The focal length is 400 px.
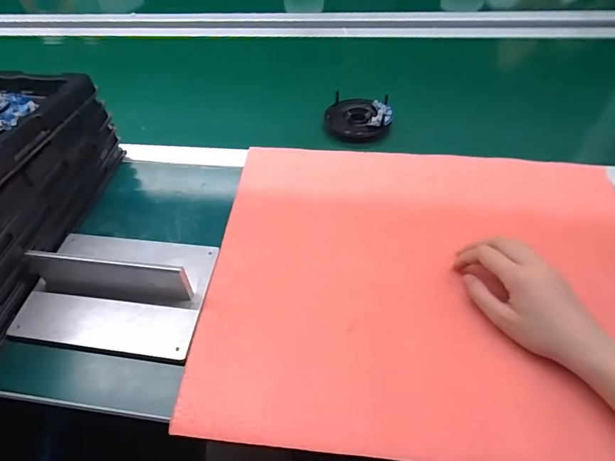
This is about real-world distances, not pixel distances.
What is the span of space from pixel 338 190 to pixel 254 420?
315 mm

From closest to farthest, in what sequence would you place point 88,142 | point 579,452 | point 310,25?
point 579,452 → point 88,142 → point 310,25

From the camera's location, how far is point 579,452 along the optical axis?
336 mm

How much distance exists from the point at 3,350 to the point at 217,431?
257mm

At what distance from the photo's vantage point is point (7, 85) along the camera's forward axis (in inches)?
20.11

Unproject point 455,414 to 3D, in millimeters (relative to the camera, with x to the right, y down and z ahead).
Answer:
(126, 159, 356)

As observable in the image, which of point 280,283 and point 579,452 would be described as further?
point 280,283

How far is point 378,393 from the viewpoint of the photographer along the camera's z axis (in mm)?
366

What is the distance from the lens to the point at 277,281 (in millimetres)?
444

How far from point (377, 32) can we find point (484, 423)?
33.55 inches

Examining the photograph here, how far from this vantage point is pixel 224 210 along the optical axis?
0.512 m

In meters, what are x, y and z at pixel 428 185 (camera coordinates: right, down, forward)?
(0.167, -0.063, 0.573)

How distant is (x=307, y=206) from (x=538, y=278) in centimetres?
26.7

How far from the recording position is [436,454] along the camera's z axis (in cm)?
33.6

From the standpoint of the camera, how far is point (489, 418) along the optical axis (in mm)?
352

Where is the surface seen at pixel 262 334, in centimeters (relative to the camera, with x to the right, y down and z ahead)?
(-4.7, 10.6, 40.2)

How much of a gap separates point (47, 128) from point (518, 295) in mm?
533

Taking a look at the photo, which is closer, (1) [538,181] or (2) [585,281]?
(2) [585,281]

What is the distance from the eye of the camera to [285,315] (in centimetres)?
41.6

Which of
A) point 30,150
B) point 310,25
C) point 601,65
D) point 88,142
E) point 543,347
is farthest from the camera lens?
point 601,65

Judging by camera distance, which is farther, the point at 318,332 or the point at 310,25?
the point at 310,25

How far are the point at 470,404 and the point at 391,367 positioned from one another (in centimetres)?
7.1

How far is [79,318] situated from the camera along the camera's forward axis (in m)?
0.410
